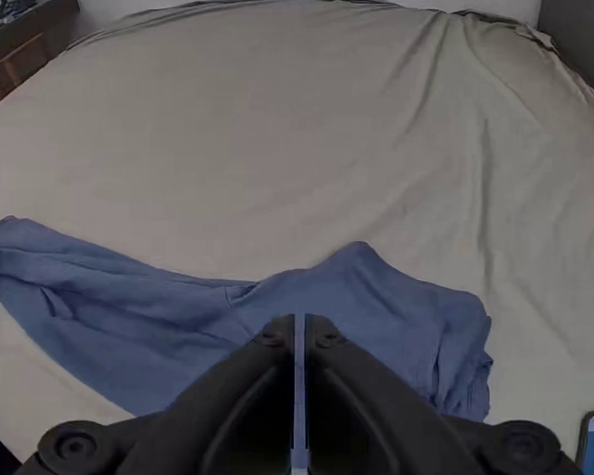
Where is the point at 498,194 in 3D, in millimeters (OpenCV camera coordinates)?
(285, -53, 385)

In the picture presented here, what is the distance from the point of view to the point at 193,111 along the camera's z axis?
21.20 inches

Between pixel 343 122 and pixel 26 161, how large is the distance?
0.668m

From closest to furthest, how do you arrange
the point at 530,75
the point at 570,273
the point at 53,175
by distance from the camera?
the point at 570,273 < the point at 53,175 < the point at 530,75

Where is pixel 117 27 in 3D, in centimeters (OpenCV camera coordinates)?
(-81.4, -90.1, 103.7)

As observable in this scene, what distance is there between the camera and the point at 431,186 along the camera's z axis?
39.8cm

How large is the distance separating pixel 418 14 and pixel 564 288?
1042mm

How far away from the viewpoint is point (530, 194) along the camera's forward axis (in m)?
0.379

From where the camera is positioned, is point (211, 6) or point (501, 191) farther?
point (211, 6)

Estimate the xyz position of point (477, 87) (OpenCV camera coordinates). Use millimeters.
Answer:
(390, -308, 547)

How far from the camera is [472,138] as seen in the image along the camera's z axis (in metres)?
0.452

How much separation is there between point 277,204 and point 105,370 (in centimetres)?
27.3

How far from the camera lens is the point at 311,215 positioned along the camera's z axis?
14.91 inches

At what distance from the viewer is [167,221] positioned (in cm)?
38.7

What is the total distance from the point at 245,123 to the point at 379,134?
0.224 metres

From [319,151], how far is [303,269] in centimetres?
20.9

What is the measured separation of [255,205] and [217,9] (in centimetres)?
108.3

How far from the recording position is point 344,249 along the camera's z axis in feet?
1.090

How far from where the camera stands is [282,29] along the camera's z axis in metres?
0.785

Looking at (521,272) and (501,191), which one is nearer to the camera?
(521,272)

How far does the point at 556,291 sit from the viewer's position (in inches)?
11.69

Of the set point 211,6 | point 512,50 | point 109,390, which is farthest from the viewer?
point 211,6

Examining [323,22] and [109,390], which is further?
[323,22]
